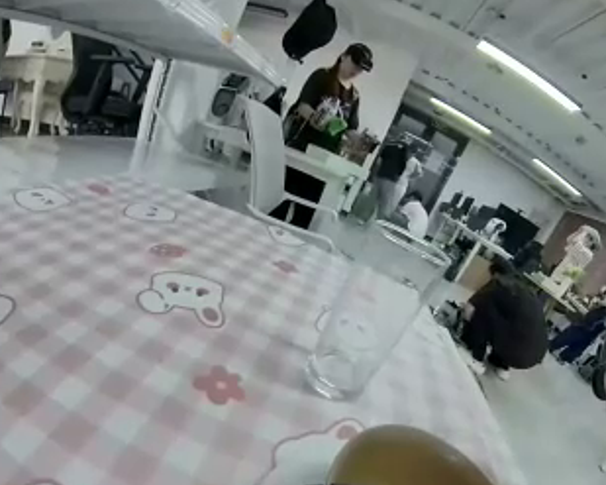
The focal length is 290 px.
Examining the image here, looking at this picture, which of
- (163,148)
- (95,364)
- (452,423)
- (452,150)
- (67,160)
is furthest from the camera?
(452,150)

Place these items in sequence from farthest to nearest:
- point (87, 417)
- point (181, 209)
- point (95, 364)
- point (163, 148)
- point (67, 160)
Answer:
point (163, 148) > point (67, 160) > point (181, 209) > point (95, 364) > point (87, 417)

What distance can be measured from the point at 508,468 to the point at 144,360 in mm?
327

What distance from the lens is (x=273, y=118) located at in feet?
3.925

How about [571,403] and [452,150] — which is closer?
[571,403]

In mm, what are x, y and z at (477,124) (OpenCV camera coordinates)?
(2815, -2118, 4621)

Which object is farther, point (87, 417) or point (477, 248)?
point (477, 248)

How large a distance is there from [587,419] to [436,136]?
4630 mm

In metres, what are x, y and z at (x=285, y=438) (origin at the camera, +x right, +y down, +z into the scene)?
(-0.013, 0.121, 0.156)

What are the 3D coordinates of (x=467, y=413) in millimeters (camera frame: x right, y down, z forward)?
(170, 164, 239)

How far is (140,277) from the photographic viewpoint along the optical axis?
270 mm

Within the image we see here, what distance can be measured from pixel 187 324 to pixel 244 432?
0.110 meters

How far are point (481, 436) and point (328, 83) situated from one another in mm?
2115

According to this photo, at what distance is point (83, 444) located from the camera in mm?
109

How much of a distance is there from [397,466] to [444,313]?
8.959ft

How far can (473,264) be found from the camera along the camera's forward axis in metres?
3.842

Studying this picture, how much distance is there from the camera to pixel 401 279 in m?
0.177

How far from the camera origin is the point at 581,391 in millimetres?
2362

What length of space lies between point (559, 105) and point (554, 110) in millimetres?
203

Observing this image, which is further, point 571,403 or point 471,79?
point 471,79

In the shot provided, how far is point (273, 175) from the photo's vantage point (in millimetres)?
1181

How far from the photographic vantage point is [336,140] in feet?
6.330

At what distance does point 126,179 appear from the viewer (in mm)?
543
